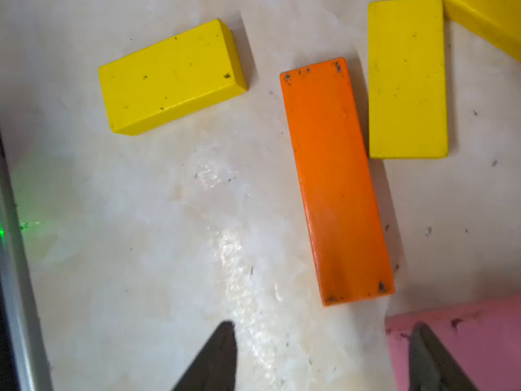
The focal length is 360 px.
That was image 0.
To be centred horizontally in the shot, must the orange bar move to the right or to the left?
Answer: left
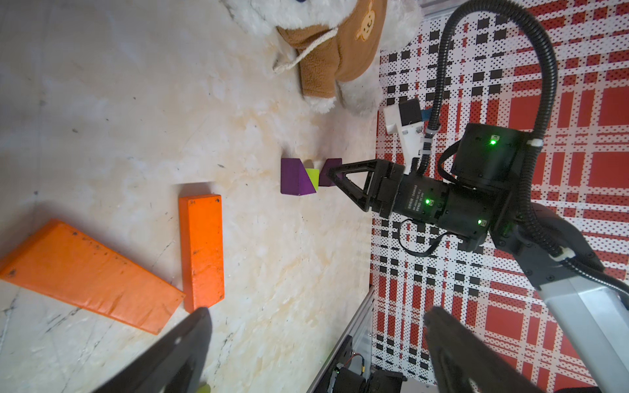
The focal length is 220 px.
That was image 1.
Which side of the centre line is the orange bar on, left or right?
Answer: left
